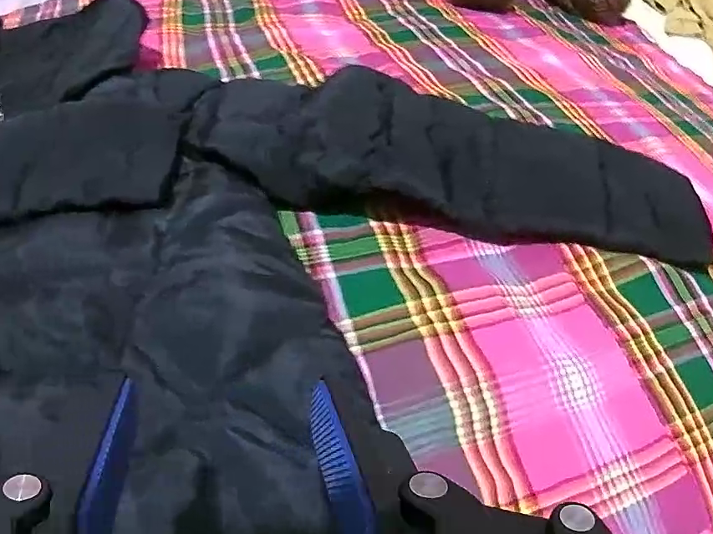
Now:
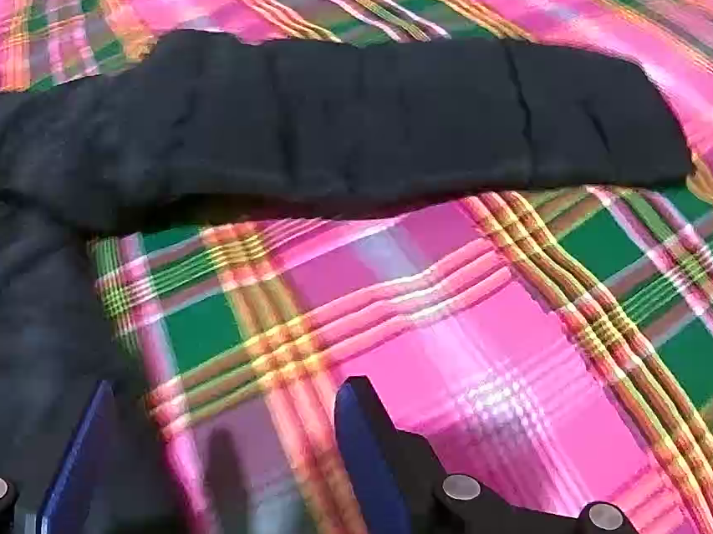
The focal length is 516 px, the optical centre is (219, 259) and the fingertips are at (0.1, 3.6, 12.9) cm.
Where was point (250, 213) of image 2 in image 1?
[404, 218]
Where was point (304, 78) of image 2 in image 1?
[459, 130]
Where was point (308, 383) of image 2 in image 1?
[452, 337]
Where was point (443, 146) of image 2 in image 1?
[550, 202]
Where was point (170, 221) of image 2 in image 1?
[343, 208]
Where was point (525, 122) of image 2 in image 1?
[606, 201]
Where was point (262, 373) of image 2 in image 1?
[420, 326]
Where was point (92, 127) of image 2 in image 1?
[302, 118]
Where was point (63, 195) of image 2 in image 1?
[262, 165]
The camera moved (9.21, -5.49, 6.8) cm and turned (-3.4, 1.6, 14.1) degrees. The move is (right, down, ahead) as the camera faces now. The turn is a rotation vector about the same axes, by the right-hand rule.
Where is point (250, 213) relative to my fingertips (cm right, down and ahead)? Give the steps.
Same point in image 1: (404, 218)
Lens distortion: too large to triangulate
Depth ≈ 27.8 cm
Right of the camera = (x − centre x) × depth / focal length = (250 − 219) × 27.8 / 516 = 1.7 cm
Down from the camera = (y − centre y) × depth / focal length = (213 − 259) × 27.8 / 516 = -2.5 cm
Offset = (right, down, depth) − fingertips = (1.7, -2.5, 27.8) − (0.1, 3.6, 12.9) = (1.6, -6.1, 14.9) cm
Between the fingers? no
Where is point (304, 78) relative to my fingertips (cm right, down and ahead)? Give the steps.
Same point in image 1: (459, 130)
Lens distortion: too large to triangulate
Depth ≈ 28.2 cm
Right of the camera ≈ 4.9 cm
Down from the camera ≈ -10.4 cm
Offset = (right, down, depth) − fingertips = (4.9, -10.4, 28.2) − (0.1, 3.6, 12.9) = (4.8, -14.0, 15.3) cm
Between the fingers? no
